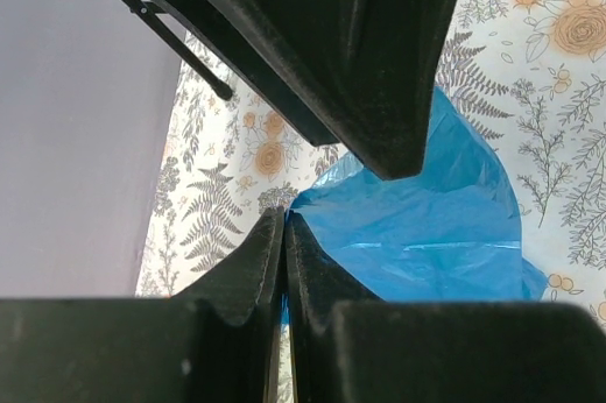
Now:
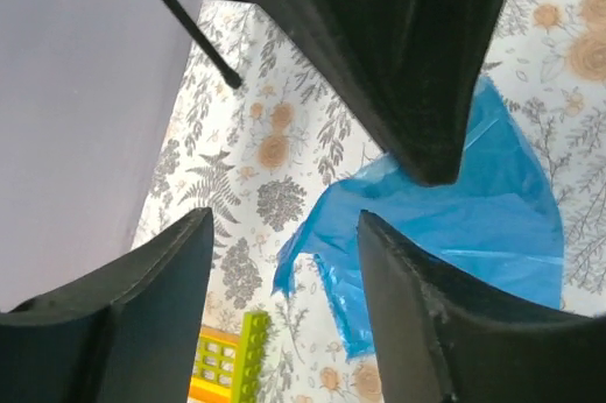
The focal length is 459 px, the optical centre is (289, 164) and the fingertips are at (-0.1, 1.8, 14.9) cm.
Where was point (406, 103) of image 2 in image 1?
[361, 97]
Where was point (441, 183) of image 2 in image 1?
[404, 177]
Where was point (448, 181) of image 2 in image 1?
[412, 173]
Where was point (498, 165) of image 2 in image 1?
[453, 160]
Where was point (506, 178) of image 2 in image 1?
[463, 172]
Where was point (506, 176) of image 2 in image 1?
[462, 170]
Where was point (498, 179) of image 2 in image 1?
[455, 174]
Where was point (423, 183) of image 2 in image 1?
[386, 181]
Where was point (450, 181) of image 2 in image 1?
[414, 173]
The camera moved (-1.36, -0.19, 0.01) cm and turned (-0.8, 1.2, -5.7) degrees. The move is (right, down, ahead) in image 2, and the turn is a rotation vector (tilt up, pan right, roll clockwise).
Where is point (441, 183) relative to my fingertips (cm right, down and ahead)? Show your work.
Match in image 1: (404, 177)
Lens distortion: small
Without the rotation = (404, 177) rotated by (0.8, -1.2, 5.7) degrees = (392, 181)
Disparity in x = 392 - 441 = -49 px
Pixels from centre = 392 - 289 = 103 px
Depth = (focal length × move right - pixels from centre × move ahead) / disparity = (459 × (-1.36) - 103 × 0.01) / (-49) = (-624.24 - 1.03) / (-49) = -625.27 / (-49) = 12.8 cm
Right of the camera = (x - centre x) × depth / focal length = (441 - 289) × 12.8 / 459 = 4.2 cm
Down from the camera = (y - centre y) × depth / focal length = (183 - 164) × 12.8 / 459 = 0.5 cm
From the fingertips = (right, down, depth) - fingertips = (4.2, 0.5, 12.8) - (-0.1, 1.8, 14.9) = (4.3, -1.3, -2.1) cm
Would the fingertips close on that exact spot? no
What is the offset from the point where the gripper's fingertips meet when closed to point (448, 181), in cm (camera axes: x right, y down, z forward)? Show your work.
Match in image 1: (412, 173)
Lens distortion: small
Without the rotation = (412, 173) rotated by (0.8, -1.2, 5.7) degrees = (401, 178)
Disparity in x = 401 - 448 = -47 px
Pixels from centre = 401 - 289 = 112 px
Depth = (focal length × move right - pixels from centre × move ahead) / disparity = (459 × (-1.36) - 112 × 0.01) / (-47) = (-624.24 - 1.12) / (-47) = -625.36 / (-47) = 13.3 cm
Right of the camera = (x - centre x) × depth / focal length = (448 - 289) × 13.3 / 459 = 4.6 cm
Down from the camera = (y - centre y) × depth / focal length = (181 - 164) × 13.3 / 459 = 0.5 cm
From the fingertips = (right, down, depth) - fingertips = (4.6, 0.5, 13.3) - (-0.1, 1.8, 14.9) = (4.7, -1.3, -1.6) cm
Would the fingertips close on that exact spot? no
